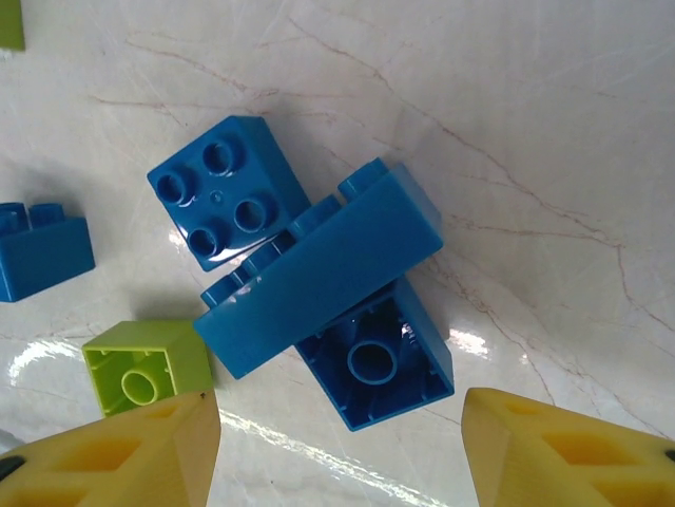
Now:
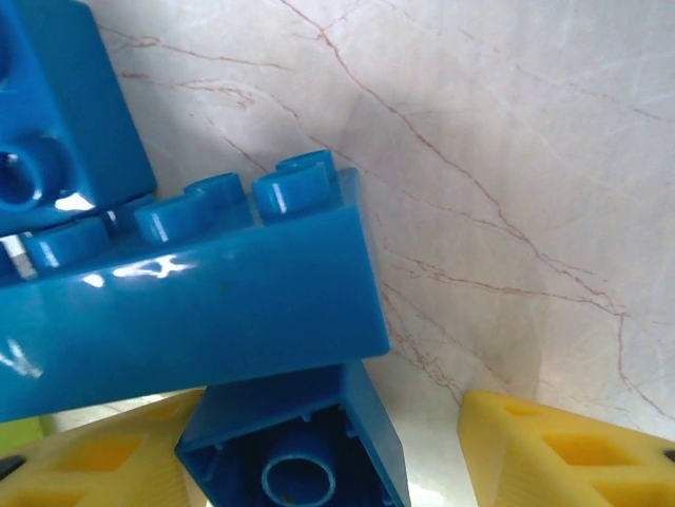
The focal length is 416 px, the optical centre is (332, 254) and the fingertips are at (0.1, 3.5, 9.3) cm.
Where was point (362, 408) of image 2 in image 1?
[410, 307]
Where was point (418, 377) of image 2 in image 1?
[463, 305]
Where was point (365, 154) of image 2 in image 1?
[410, 145]
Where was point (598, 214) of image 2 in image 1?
[584, 170]
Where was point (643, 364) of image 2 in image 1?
[645, 287]
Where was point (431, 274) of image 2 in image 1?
[464, 224]
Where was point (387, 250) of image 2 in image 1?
[431, 210]
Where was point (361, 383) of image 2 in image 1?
[409, 295]
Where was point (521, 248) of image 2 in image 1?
[529, 200]
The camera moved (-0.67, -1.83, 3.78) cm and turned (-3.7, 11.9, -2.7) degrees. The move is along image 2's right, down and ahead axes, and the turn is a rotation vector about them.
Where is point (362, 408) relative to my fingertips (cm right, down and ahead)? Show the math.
Same point in image 1: (410, 307)
Lens distortion: small
With the camera's turn undone = (410, 307) rotated by (3.7, -11.9, 2.7) degrees = (321, 281)
Shift in y = 281 - 408 = -127 px
Pixels from centre = 281 - 254 = 27 px
Depth = (focal length × move down - pixels from centre × move ahead) / shift = (416 × (-1.83) - 27 × 3.78) / (-127) = (-761.28 - 102.06) / (-127) = -863.34 / (-127) = 6.8 cm
Right of the camera = (x - centre x) × depth / focal length = (362 - 332) × 6.8 / 416 = 0.5 cm
Down from the camera = (y - centre y) × depth / focal length = (408 - 254) × 6.8 / 416 = 2.5 cm
From the fingertips = (right, down, depth) - fingertips = (0.5, 2.5, 6.8) - (0.1, 3.5, 9.3) = (0.4, -1.0, -2.5) cm
Between the fingers? no
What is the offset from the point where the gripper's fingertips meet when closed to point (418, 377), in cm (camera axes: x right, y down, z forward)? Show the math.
Same point in image 1: (463, 305)
Lens distortion: small
With the camera's turn undone = (463, 305) rotated by (3.7, -11.9, 2.7) degrees = (370, 280)
Shift in y = 280 - 377 = -97 px
Pixels from centre = 280 - 254 = 26 px
Depth = (focal length × move down - pixels from centre × move ahead) / shift = (416 × (-1.83) - 26 × 3.78) / (-97) = (-761.28 - 98.28) / (-97) = -859.56 / (-97) = 8.9 cm
Right of the camera = (x - centre x) × depth / focal length = (418 - 332) × 8.9 / 416 = 1.8 cm
Down from the camera = (y - centre y) × depth / focal length = (377 - 254) × 8.9 / 416 = 2.6 cm
From the fingertips = (right, down, depth) - fingertips = (1.8, 2.6, 8.9) - (0.1, 3.5, 9.3) = (1.7, -0.9, -0.4) cm
Between the fingers? yes
